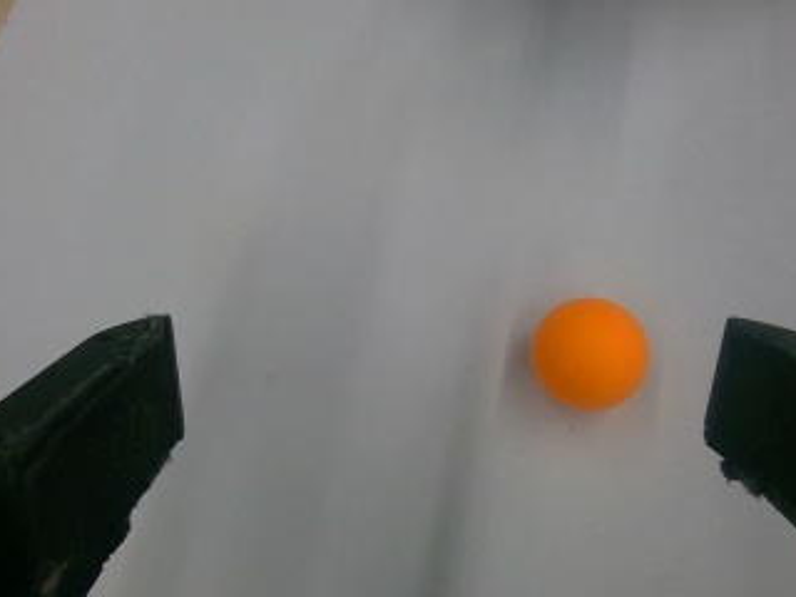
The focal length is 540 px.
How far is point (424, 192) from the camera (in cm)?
25.7
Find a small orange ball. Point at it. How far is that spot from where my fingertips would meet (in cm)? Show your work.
Where the fingertips would meet: pixel (441, 334), depth ≈ 11.4 cm
Small orange ball: pixel (590, 342), depth ≈ 18.3 cm
Ahead = object depth - fingertip depth = 18.3 - 11.4 = 6.9 cm
Right of the fingertips ≈ 5.7 cm
Down from the fingertips ≈ 0.7 cm
Straight-line distance = √(ahead² + right² + down²) = √(6.9² + 5.7² + 0.7²) = 9.0 cm
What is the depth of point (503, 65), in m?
0.27
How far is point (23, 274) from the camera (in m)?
0.28
